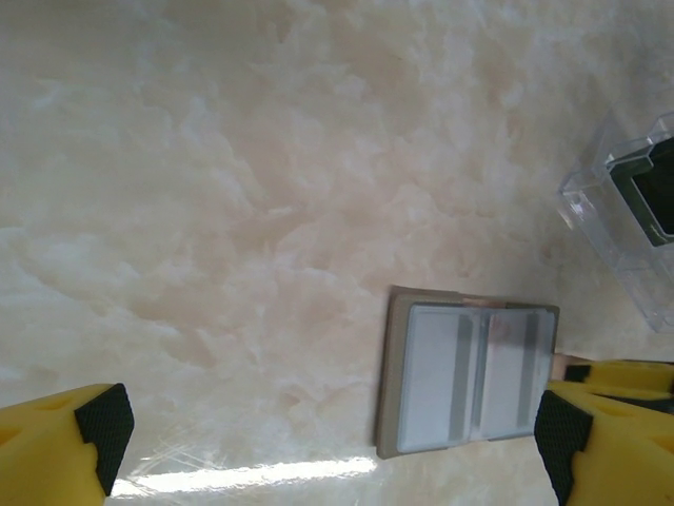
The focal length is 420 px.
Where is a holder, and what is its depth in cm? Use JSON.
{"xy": [392, 369], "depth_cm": 26.0}
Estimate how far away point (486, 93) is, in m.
0.288
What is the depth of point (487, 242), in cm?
29.6
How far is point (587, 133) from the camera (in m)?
0.337
